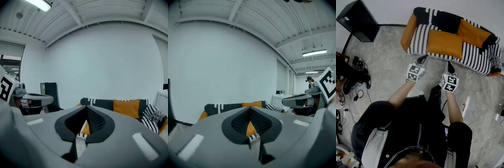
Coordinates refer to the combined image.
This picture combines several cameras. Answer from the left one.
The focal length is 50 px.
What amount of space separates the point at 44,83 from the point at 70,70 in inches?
31.31

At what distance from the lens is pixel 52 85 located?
1403 millimetres

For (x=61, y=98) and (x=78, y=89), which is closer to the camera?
(x=78, y=89)

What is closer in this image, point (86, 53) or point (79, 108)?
point (79, 108)

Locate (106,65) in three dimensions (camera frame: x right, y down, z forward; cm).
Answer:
(46.0, -38.9, 93.7)

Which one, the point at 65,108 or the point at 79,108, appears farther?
the point at 65,108

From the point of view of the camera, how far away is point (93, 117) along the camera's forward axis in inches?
3.13

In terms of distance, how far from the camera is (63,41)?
138.5cm

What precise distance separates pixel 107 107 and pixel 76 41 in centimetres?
187.5

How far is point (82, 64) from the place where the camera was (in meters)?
1.153

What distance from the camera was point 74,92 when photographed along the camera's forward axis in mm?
1303

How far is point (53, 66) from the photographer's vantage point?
5.267 ft

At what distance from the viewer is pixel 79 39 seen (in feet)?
3.748

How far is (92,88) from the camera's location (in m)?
1.089

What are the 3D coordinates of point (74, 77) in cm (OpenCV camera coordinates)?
(-25.2, -16.6, 127.1)

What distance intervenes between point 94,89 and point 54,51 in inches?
80.10

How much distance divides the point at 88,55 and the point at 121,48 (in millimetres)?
780
